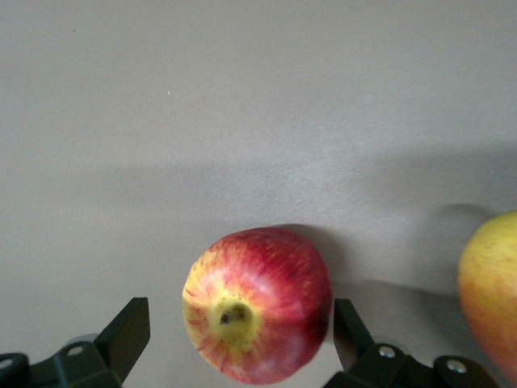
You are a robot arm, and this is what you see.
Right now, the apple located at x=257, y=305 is 4.0 centimetres from the gripper tips.
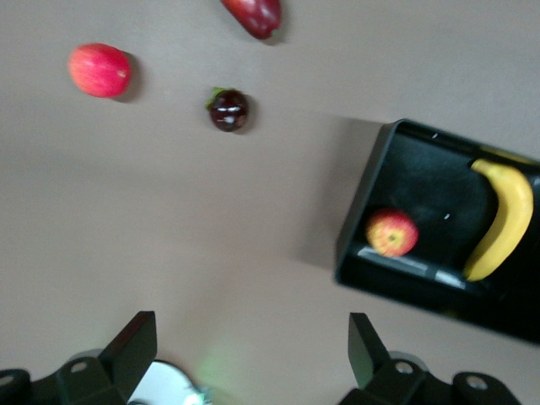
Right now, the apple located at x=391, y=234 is 36.0 centimetres from the gripper tips.
